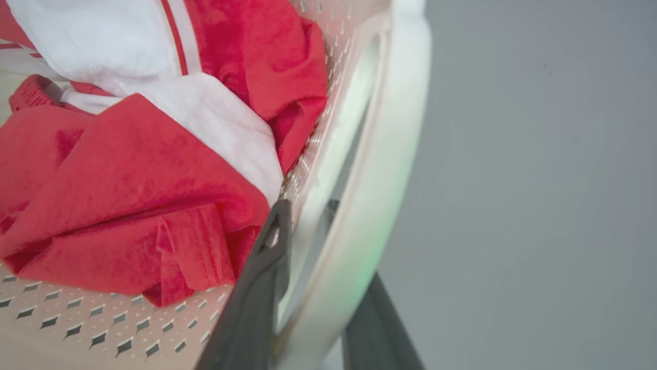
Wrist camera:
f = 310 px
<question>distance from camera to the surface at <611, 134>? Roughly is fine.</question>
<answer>42 cm</answer>
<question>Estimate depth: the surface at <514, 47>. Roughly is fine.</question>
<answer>41 cm</answer>
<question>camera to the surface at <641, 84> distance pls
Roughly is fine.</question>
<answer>42 cm</answer>
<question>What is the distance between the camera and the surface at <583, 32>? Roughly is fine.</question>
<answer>42 cm</answer>
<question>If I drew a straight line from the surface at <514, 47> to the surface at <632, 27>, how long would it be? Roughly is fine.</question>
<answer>17 cm</answer>
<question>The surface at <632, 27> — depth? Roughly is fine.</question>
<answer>42 cm</answer>
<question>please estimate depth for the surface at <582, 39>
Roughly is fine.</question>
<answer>42 cm</answer>
